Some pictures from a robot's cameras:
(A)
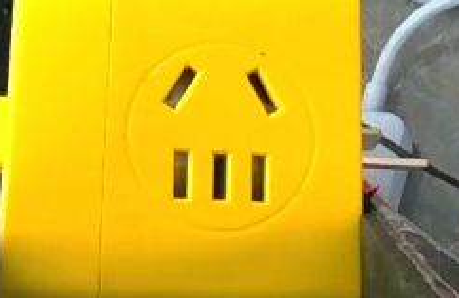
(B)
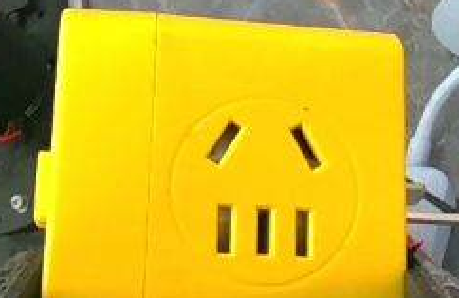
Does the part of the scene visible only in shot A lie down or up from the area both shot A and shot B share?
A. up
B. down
B
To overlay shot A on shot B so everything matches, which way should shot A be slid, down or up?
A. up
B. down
B
